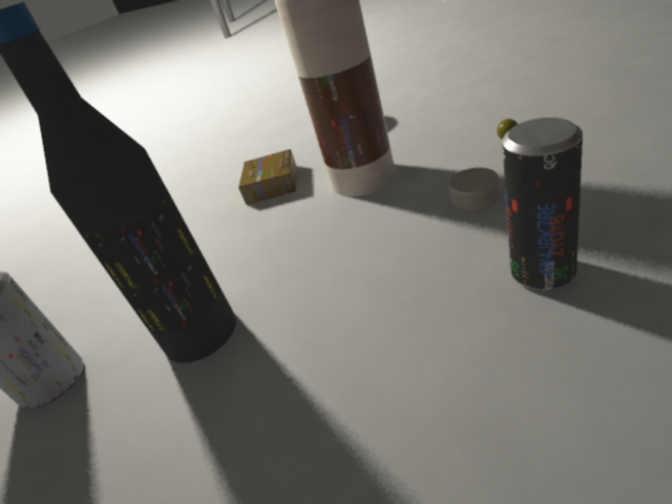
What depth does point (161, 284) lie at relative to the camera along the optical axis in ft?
1.280

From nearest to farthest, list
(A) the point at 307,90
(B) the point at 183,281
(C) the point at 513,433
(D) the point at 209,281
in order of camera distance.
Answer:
(C) the point at 513,433 → (B) the point at 183,281 → (D) the point at 209,281 → (A) the point at 307,90

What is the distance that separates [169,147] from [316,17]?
576 mm

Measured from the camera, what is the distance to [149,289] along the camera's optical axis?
390mm

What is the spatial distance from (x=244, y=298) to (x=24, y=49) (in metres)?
0.283

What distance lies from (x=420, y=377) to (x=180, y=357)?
0.223 m

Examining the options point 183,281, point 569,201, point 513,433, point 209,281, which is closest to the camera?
point 513,433

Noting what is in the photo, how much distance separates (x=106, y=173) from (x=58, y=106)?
5.3 centimetres

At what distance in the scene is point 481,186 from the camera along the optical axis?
503mm

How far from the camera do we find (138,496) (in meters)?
0.345

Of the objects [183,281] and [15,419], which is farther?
[15,419]

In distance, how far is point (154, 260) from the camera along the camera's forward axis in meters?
0.379

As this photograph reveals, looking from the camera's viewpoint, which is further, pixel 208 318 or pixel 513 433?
pixel 208 318

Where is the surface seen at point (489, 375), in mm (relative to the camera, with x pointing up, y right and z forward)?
(-90, 113, 348)

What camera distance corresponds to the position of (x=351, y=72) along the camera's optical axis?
51.8 centimetres

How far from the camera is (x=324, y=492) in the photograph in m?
0.310

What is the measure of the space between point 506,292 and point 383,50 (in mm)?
866

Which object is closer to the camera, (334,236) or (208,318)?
(208,318)

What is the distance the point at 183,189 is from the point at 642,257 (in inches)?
25.09

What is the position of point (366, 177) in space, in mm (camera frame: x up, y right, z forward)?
(92, 39, 590)

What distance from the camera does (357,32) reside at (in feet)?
1.659

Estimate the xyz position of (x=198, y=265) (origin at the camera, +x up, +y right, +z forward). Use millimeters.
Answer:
(-12, -120, 416)

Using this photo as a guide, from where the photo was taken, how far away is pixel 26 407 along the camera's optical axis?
0.444 metres
